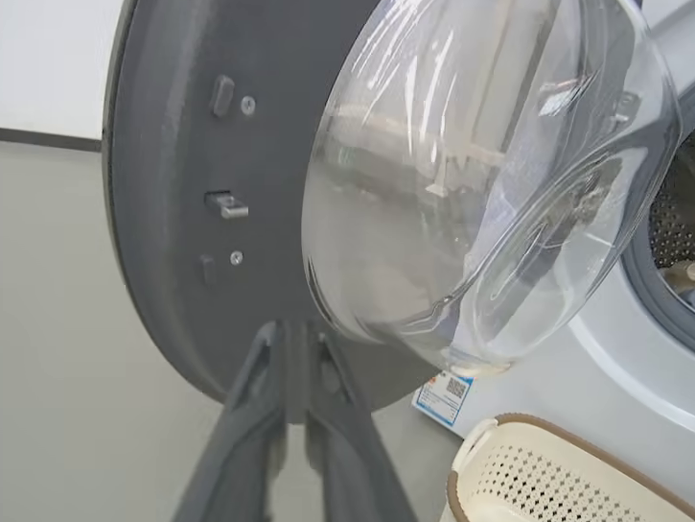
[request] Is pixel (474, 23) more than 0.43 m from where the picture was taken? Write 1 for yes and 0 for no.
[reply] 0
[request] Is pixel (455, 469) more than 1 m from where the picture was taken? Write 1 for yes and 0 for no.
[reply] 0
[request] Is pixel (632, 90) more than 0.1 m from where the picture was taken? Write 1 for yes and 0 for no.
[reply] 1
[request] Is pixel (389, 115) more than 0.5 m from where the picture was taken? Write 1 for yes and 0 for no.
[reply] 0
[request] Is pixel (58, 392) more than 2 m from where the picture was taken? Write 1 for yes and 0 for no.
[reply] 0
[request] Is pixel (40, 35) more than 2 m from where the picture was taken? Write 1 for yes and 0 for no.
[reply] 0
